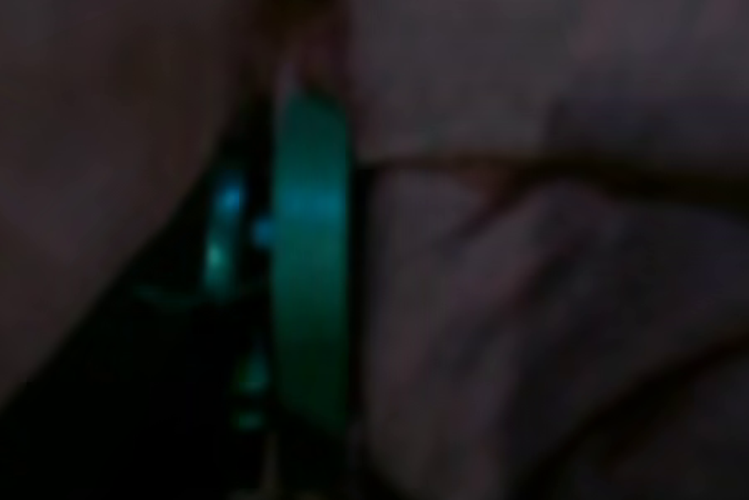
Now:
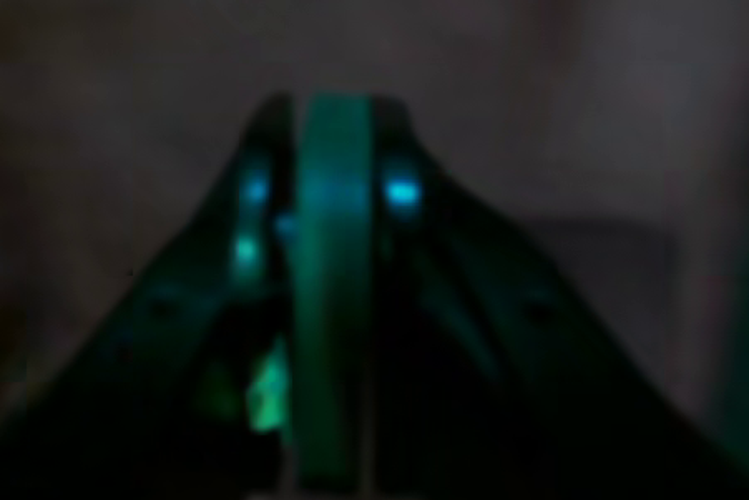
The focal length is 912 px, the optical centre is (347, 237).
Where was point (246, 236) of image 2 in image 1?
on the gripper
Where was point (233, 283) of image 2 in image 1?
on the gripper
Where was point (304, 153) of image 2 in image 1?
on the gripper
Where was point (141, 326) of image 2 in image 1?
on the gripper
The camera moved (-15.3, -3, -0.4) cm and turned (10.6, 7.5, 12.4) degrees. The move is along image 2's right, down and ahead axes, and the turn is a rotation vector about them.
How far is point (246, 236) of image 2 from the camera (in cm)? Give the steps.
Same point in image 1: it moves with the camera, so can't triangulate
Depth ≈ 8.5 cm
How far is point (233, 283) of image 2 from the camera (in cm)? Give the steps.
Same point in image 1: it moves with the camera, so can't triangulate
Depth ≈ 8.1 cm
